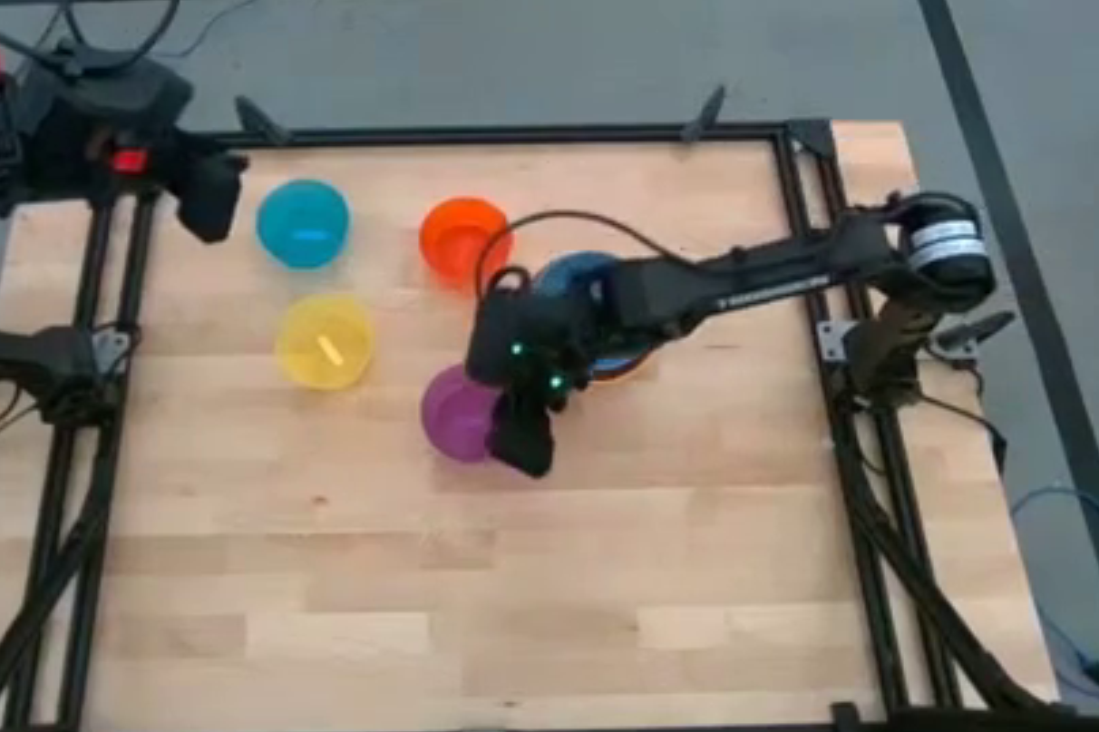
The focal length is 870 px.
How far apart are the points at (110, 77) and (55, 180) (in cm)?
9.2
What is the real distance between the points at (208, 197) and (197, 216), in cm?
2.1
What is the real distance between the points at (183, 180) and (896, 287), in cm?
56.7
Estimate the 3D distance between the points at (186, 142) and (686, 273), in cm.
44.7
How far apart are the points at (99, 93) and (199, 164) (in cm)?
11.2
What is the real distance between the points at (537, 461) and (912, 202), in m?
0.386
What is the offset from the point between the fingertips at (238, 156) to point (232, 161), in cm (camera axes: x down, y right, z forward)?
0.9, 0.5, -3.8
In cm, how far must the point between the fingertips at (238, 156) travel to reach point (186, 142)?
4.9
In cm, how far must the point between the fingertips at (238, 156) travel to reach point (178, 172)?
9.5
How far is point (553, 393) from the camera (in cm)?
82.5
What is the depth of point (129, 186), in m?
0.683
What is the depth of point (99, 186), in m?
0.661
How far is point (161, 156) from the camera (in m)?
0.696
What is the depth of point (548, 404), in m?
0.838
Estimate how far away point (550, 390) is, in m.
0.822
